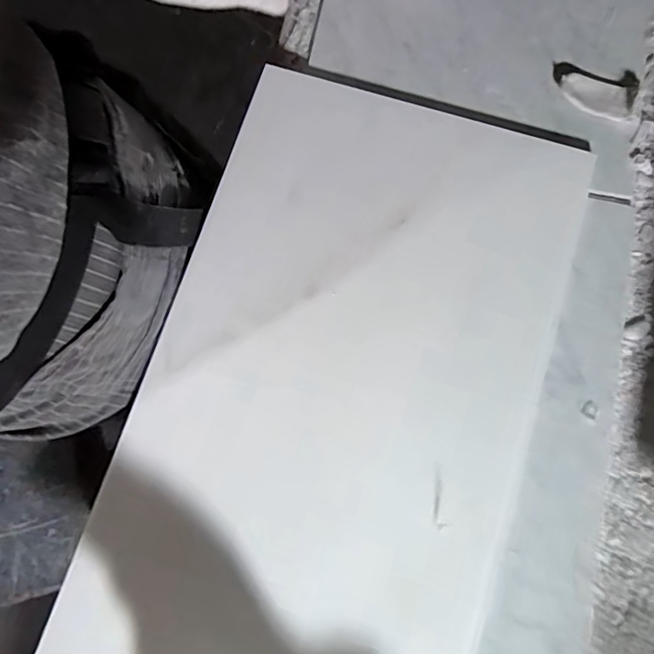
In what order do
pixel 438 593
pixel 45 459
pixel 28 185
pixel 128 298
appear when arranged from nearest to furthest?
pixel 28 185
pixel 128 298
pixel 438 593
pixel 45 459

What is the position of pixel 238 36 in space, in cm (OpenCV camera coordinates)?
(-22.8, -75.4, 128.0)

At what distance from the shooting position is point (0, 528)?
64.3 cm

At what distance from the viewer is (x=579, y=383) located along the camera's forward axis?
0.43m

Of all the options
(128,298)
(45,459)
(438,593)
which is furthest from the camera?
(45,459)

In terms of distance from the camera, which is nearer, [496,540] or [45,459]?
[496,540]

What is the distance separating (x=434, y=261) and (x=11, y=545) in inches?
21.67

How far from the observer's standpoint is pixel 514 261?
0.43 m

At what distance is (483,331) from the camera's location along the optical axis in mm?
435

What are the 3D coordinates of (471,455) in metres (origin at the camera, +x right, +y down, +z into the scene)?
(0.115, 0.097, 0.436)

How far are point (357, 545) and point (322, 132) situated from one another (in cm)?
33.4

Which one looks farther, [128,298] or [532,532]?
[532,532]

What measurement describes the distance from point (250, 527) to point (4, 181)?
317 mm

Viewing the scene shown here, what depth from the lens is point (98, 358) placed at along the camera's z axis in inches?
15.09

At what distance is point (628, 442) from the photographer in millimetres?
441

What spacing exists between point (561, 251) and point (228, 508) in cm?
33.9

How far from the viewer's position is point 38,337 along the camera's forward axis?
12.95 inches

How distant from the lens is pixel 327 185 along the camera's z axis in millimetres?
446

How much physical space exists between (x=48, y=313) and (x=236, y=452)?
191 millimetres

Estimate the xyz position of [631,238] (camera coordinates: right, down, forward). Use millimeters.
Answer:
(266, -78, 441)

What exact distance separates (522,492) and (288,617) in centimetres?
19.7

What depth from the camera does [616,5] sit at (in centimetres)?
44.6
